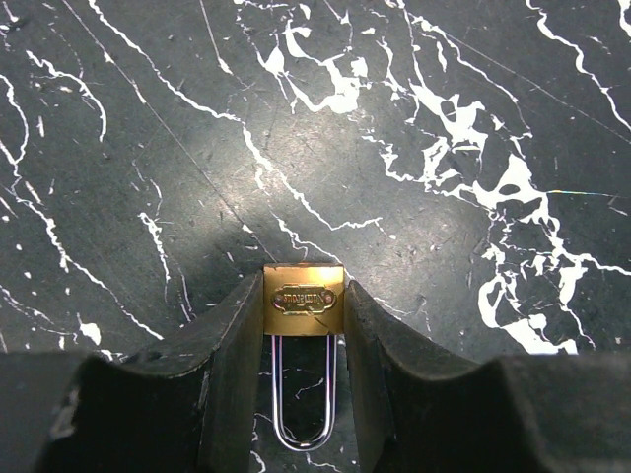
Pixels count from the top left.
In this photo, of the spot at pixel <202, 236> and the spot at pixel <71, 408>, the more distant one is the spot at pixel <202, 236>.
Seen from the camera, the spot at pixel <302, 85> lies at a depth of 15 cm.
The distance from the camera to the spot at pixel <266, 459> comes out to 15 cm.
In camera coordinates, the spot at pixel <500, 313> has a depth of 17 cm.
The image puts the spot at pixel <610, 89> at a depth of 17 cm.
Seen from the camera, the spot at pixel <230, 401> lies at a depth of 9 cm.
